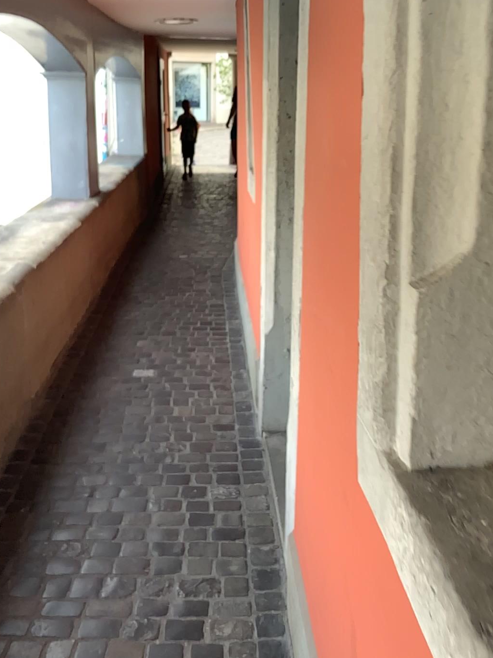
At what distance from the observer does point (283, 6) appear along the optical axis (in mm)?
2744

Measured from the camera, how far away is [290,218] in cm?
292

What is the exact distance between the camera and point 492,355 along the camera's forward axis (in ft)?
3.23

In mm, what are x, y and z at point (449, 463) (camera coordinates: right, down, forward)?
(271, 179, 1027)

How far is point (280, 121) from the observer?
2.91 m

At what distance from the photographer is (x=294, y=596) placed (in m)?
2.26

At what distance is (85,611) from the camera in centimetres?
224

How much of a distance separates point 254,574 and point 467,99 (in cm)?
185

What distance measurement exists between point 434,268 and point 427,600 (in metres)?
0.39

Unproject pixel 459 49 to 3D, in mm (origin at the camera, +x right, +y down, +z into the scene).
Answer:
(246, -323, 884)

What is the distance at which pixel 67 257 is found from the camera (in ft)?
14.3

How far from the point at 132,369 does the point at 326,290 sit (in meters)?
2.72

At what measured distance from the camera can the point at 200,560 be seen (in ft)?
8.12

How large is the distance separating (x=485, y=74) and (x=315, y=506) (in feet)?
3.30

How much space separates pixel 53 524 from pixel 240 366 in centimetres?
165

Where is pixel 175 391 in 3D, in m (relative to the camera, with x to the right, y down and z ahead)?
(-0.34, 0.30, 3.77)

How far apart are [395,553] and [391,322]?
0.98 feet

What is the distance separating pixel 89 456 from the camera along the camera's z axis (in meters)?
3.13
